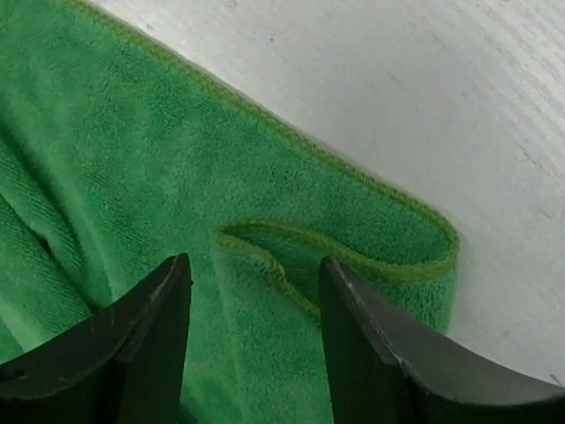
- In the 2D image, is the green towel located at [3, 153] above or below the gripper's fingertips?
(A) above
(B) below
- (A) above
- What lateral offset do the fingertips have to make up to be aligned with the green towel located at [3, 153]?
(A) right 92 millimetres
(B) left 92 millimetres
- (B) left 92 millimetres
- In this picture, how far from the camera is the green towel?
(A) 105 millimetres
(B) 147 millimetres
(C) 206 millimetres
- (C) 206 millimetres
